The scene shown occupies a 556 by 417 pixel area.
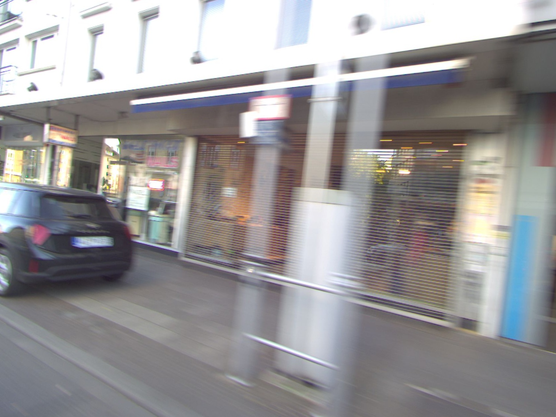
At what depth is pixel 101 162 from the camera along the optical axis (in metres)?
12.7

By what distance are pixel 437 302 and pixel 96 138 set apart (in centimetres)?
1041

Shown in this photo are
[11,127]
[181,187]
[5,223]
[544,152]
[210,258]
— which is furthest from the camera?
[11,127]

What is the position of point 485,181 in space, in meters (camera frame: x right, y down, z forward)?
(3.09, -0.38, 5.14)

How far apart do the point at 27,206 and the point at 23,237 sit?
53 cm

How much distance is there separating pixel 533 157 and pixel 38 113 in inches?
467

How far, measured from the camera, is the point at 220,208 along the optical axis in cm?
768

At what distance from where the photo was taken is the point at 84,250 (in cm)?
468

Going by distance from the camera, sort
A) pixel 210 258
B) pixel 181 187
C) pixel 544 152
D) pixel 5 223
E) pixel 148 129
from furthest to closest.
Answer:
pixel 148 129, pixel 181 187, pixel 210 258, pixel 544 152, pixel 5 223

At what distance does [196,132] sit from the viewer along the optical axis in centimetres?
771

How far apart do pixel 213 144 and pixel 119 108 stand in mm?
2342

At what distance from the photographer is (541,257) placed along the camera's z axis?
4.69 metres

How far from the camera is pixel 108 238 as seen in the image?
501 centimetres

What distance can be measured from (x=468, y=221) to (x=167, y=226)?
22.9 ft

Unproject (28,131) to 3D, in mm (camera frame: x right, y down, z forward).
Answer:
(-8971, -2657, 12341)

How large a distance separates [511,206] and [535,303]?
1315mm

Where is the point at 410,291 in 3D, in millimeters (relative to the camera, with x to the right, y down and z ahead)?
(2299, 1380, 5932)

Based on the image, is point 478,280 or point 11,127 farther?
point 11,127

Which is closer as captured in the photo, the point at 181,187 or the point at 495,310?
the point at 495,310

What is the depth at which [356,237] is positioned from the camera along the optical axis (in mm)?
2534

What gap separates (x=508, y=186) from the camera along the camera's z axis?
195 inches

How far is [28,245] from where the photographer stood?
4.22 metres
